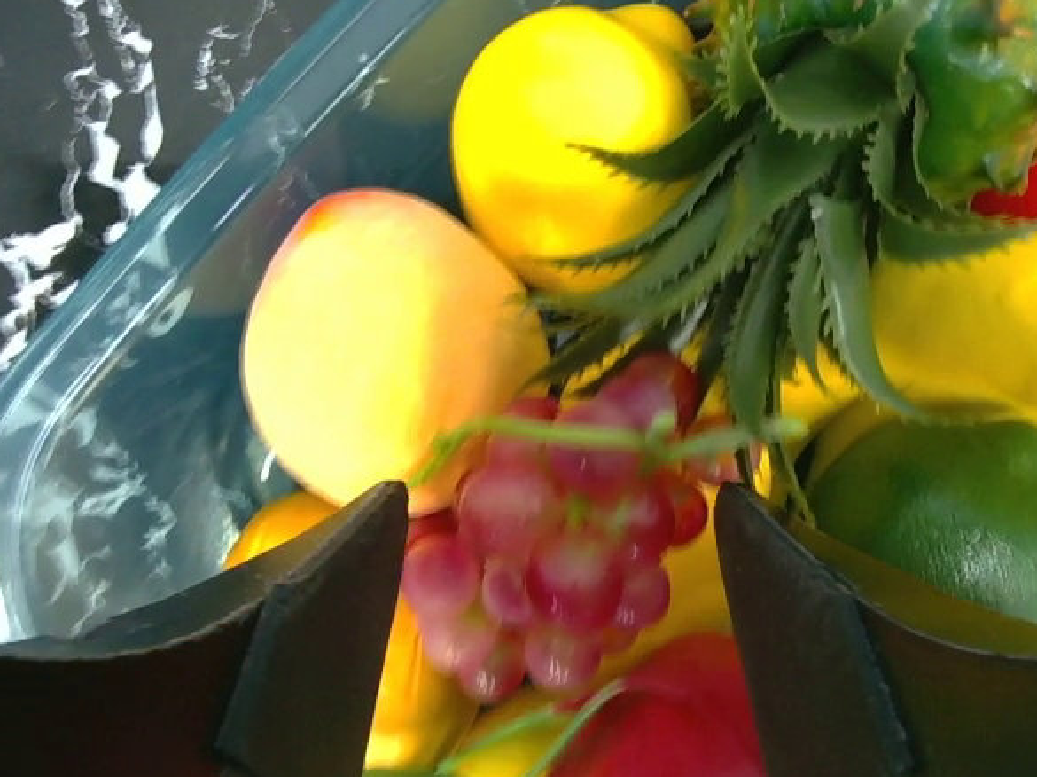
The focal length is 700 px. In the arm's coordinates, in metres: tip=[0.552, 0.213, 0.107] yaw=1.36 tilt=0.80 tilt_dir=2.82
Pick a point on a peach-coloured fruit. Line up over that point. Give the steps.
Peach-coloured fruit: pixel (374, 339)
Spot straight below the gripper: (558, 498)
Offset right in the picture ≈ -0.041 m
Offset up in the picture ≈ 0.034 m
Picture right, in the arm's axes = (cos(yaw), sin(yaw)) = (cos(1.36), sin(1.36)) = (0.209, 0.978)
Picture up, in the arm's axes = (-sin(yaw), cos(yaw)) = (-0.978, 0.209)
Move = offset right × picture right + offset up × picture up = -0.041 × (0.209, 0.978) + 0.034 × (-0.978, 0.209) = (-0.042, -0.033) m
Goal = tip + move = (0.552, 0.213) + (-0.042, -0.033) = (0.510, 0.180) m
Distance to move = √((-0.042)² + (-0.033)²) = 0.053 m
Lined up before moving (within 0.02 m)? 0.053 ≥ 0.02, so no
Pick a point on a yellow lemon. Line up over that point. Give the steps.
Yellow lemon: pixel (561, 126)
Spot straight below the gripper: (558, 498)
Offset right in the picture ≈ 0.003 m
Offset up in the picture ≈ 0.085 m
Picture right, in the arm's axes = (cos(yaw), sin(yaw)) = (cos(1.36), sin(1.36)) = (0.209, 0.978)
Picture up, in the arm's axes = (-sin(yaw), cos(yaw)) = (-0.978, 0.209)
Move = offset right × picture right + offset up × picture up = 0.003 × (0.209, 0.978) + 0.085 × (-0.978, 0.209) = (-0.083, 0.021) m
Goal = tip + move = (0.552, 0.213) + (-0.083, 0.021) = (0.469, 0.234) m
Distance to move = √((-0.083)² + 0.021²) = 0.086 m
Lined up before moving (within 0.02 m)? 0.086 ≥ 0.02, so no
